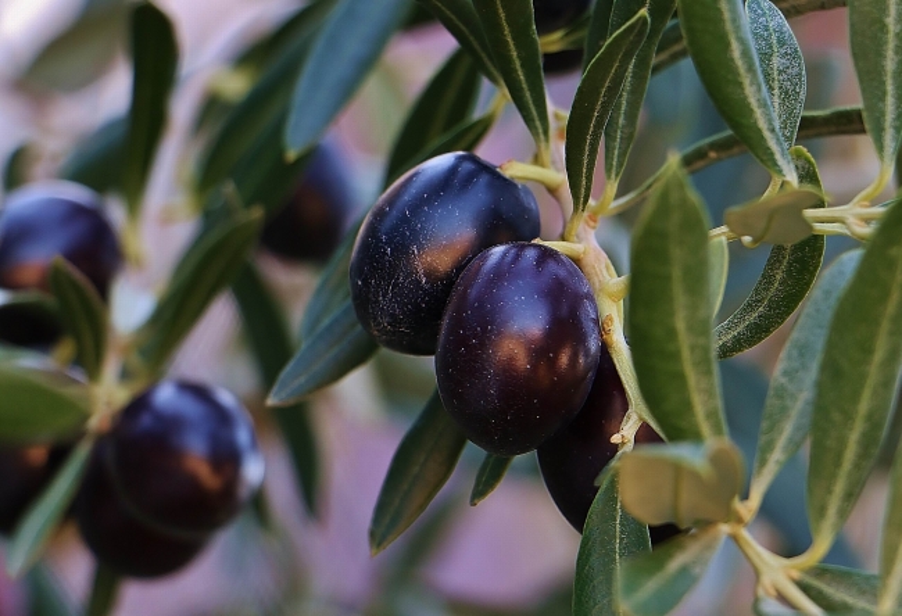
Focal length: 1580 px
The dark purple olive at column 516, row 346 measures 0.016m across.
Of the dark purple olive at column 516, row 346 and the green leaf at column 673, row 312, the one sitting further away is the dark purple olive.
